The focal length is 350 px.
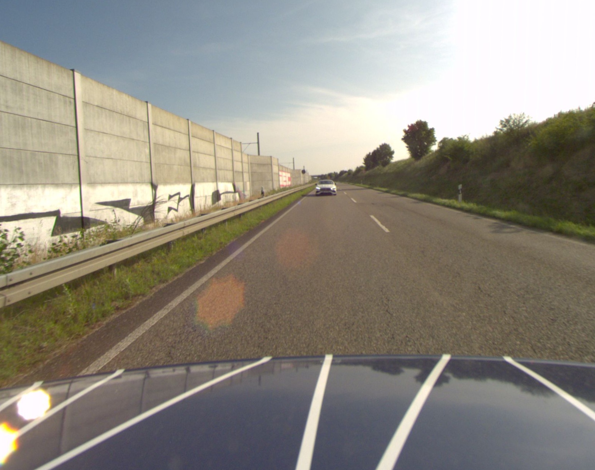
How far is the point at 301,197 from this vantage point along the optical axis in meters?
29.1

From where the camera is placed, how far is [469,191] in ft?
68.5

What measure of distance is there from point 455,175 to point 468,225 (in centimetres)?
1876

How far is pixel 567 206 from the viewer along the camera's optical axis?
1180 centimetres

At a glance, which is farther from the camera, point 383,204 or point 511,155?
point 511,155

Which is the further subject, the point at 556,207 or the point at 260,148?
the point at 260,148

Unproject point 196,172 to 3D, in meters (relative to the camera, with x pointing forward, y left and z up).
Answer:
(23.38, 6.59, 4.26)

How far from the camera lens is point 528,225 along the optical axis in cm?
930

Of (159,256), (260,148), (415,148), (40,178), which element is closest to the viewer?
(159,256)

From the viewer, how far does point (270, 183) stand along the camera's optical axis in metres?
42.9

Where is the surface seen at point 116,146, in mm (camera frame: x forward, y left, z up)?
(15001, 7518, 3793)

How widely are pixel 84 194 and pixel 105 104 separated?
154 inches

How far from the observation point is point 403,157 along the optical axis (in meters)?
66.1

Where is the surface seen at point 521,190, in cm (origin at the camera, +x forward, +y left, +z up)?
(1563, -1081, 211)

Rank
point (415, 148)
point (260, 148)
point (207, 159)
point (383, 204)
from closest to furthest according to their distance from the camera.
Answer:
point (383, 204) < point (207, 159) < point (260, 148) < point (415, 148)

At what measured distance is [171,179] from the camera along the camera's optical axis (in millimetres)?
19921

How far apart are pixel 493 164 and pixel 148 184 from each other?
21.2m

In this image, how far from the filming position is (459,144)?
27269 millimetres

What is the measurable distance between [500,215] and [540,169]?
7832mm

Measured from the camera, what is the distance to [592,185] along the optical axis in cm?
1162

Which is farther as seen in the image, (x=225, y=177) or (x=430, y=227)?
(x=225, y=177)

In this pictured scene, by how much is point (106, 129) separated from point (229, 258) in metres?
10.1

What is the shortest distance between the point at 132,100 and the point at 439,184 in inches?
895
